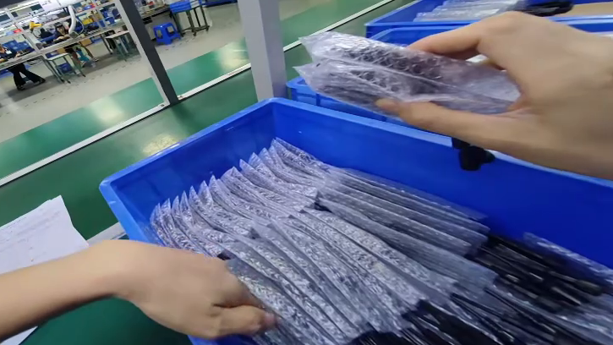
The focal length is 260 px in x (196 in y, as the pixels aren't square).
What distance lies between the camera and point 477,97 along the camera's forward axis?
22.4 cm

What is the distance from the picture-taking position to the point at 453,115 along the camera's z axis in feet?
0.733

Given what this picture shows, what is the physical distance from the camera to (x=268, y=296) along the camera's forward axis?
1.090ft

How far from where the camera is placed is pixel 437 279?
38.1cm

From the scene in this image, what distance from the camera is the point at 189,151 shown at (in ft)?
1.339

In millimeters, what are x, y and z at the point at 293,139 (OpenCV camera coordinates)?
(-14, -75, 530)

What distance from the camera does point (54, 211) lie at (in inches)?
17.69

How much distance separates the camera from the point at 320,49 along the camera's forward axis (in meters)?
0.185

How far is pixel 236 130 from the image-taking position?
461 mm

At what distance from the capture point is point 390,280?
37.4cm
